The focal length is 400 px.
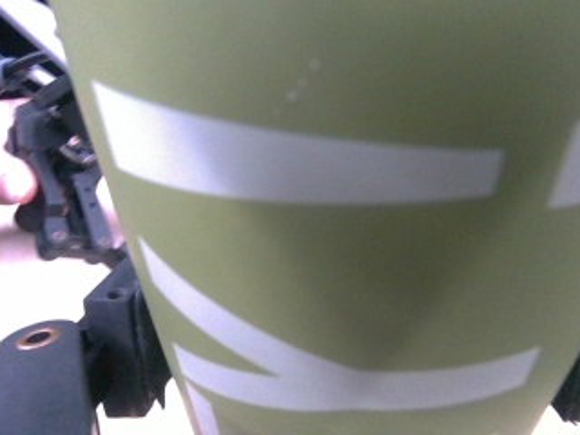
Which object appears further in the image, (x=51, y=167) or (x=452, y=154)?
(x=51, y=167)

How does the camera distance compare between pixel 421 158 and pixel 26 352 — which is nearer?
pixel 421 158

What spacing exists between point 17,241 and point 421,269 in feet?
1.067

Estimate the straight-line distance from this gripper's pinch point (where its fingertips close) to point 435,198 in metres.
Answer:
0.076

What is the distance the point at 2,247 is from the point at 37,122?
4.67 inches

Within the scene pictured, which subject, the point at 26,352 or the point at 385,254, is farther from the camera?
the point at 26,352

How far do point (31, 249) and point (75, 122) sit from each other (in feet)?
0.382

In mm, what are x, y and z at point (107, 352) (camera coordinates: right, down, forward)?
(-32, 23, 69)

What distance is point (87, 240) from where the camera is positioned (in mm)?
215

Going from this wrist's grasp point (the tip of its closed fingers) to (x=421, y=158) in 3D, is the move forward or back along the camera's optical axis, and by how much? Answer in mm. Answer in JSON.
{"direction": "back", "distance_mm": 77}

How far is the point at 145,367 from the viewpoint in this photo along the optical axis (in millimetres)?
73

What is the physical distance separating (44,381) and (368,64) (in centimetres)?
5.9

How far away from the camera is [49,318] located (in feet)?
0.760

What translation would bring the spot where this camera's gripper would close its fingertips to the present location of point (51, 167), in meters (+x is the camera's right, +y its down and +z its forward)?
(-0.143, -0.034, 0.108)

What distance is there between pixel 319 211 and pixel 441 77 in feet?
0.052

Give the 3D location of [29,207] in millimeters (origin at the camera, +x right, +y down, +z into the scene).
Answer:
(-183, -7, 283)

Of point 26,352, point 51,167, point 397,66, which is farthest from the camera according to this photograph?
point 51,167

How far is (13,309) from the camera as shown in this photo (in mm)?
238

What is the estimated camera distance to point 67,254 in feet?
0.690

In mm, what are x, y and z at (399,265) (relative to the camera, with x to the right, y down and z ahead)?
(12, 5, 41)

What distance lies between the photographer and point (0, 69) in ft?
0.794

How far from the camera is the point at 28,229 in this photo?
0.296 meters

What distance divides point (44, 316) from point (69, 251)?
0.176 feet

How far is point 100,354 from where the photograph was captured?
6.7 centimetres

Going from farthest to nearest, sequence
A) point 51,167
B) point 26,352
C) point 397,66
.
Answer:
point 51,167 → point 26,352 → point 397,66

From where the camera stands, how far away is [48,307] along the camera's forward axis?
23.9 centimetres
